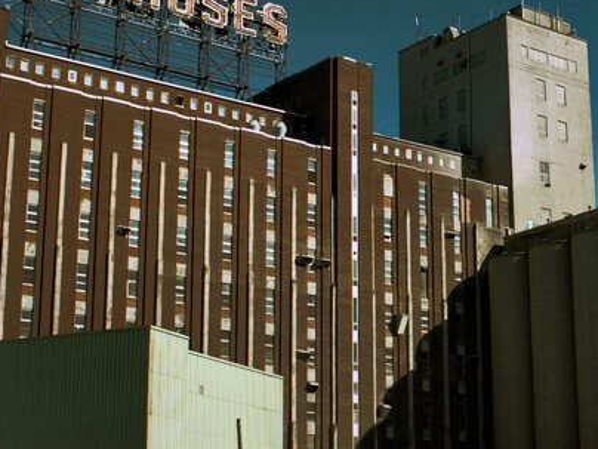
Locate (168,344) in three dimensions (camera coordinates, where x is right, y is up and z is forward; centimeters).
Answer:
(-772, -707, 8006)

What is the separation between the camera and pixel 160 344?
260ft

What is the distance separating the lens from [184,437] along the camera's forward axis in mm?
80403

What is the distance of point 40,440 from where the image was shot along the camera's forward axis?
78908 millimetres

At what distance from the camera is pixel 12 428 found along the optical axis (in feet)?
261

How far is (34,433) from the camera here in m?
79.2

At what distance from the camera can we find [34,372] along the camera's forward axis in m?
80.2

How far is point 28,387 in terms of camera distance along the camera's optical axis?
3151 inches

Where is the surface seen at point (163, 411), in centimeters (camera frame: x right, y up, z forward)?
(-785, -1081, 7881)

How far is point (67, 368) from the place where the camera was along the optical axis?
262ft

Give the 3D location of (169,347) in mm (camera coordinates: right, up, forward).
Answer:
(-7649, -7260, 80192)

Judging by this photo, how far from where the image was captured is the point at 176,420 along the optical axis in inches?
3145
